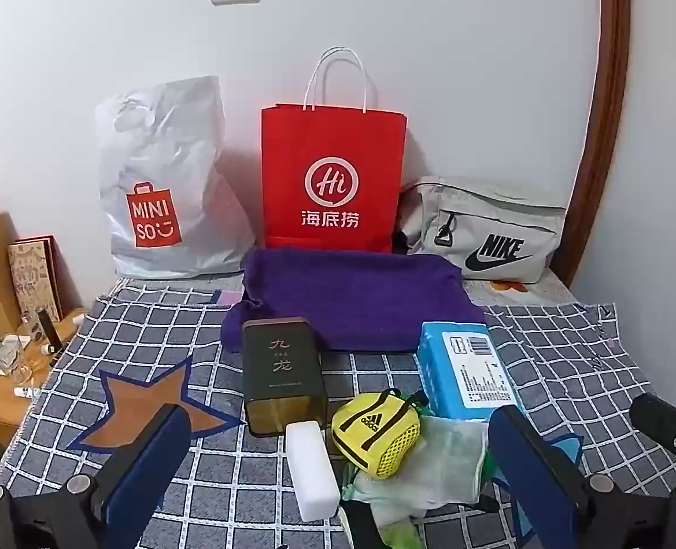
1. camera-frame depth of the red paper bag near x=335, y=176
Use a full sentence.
The camera is separated from the red paper bag near x=335, y=176 by 55.6 cm.
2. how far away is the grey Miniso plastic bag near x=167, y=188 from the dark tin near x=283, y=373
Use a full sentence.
The Euclidean distance from the dark tin near x=283, y=373 to the grey Miniso plastic bag near x=167, y=188 measures 31.3 cm.
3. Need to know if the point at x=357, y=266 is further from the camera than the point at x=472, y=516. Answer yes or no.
Yes.
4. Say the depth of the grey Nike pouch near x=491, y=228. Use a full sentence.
From the viewpoint of this photo, the grey Nike pouch near x=491, y=228 is 59.9 cm away.
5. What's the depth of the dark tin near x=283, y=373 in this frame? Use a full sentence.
The dark tin near x=283, y=373 lies at roughly 33.0 cm from the camera.
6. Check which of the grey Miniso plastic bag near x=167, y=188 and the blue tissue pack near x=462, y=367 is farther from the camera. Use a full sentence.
As for the grey Miniso plastic bag near x=167, y=188 and the blue tissue pack near x=462, y=367, the farther away is the grey Miniso plastic bag.
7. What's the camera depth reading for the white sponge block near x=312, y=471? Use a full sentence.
The camera depth at the white sponge block near x=312, y=471 is 25.2 cm.
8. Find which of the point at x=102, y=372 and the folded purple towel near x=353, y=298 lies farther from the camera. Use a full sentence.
Seen from the camera, of the point at x=102, y=372 and the folded purple towel near x=353, y=298 the further one is the folded purple towel near x=353, y=298.
